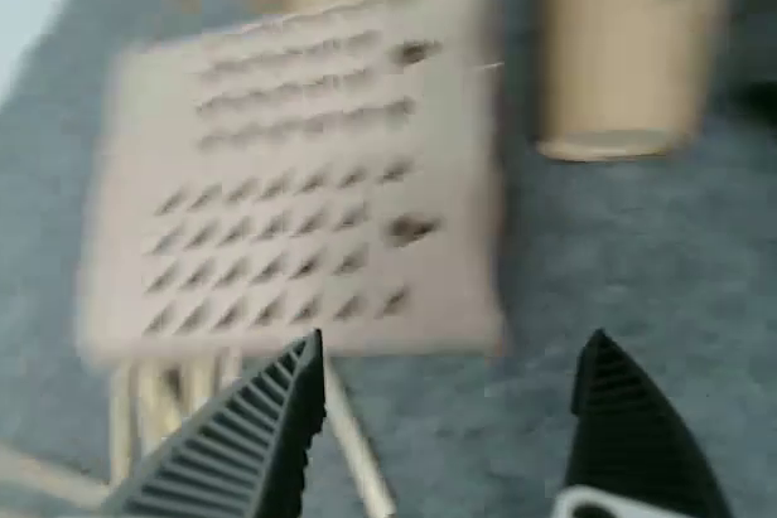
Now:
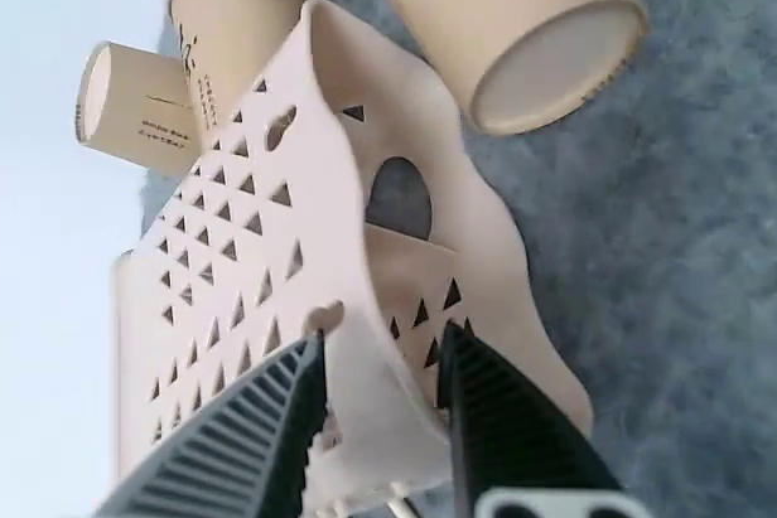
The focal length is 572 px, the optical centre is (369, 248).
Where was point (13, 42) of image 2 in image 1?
out of view
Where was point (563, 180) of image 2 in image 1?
[552, 181]
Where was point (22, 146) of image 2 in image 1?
out of view
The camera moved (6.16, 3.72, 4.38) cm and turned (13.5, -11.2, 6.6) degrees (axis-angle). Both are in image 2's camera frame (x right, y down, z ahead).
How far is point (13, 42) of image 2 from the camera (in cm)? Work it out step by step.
Same point in image 1: out of view, so can't triangulate
Depth by eye ≈ 43.7 cm
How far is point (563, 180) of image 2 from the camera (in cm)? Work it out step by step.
Same point in image 1: (552, 181)
Lens distortion: small
With the camera's turn undone = (552, 181) rotated by (-13.5, 11.2, -6.6) degrees = (682, 287)
Shift in x = 682 − 563 = 119 px
Pixels from centre = 682 − 369 = 313 px
Depth = (focal length × move right − pixels from centre × move ahead) ÷ shift = (572 × 6.16 − 313 × 4.38) ÷ 119 = (3523.52 − 1370.94) ÷ 119 = 2152.58 ÷ 119 = 18.1 cm
